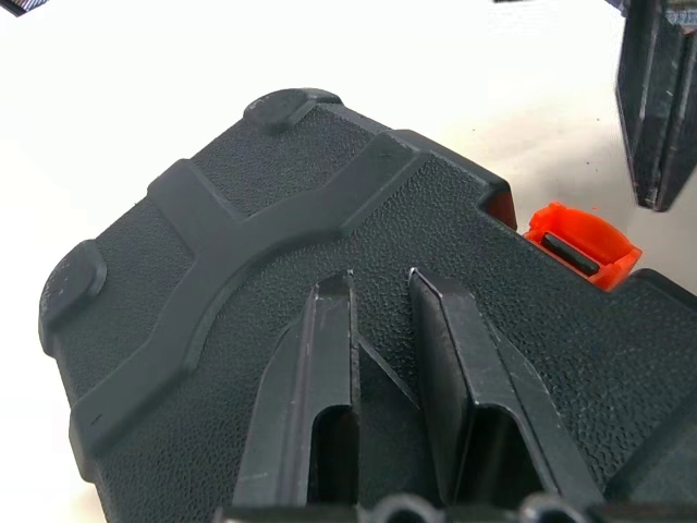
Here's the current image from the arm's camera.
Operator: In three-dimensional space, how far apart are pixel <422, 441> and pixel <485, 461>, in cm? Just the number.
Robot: 2.2
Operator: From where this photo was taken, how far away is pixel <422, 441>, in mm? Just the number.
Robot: 85
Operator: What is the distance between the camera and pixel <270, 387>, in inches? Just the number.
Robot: 2.5
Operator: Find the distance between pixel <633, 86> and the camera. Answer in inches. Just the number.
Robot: 4.8
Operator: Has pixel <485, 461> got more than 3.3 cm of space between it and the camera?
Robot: yes
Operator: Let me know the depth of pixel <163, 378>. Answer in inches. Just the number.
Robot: 4.5
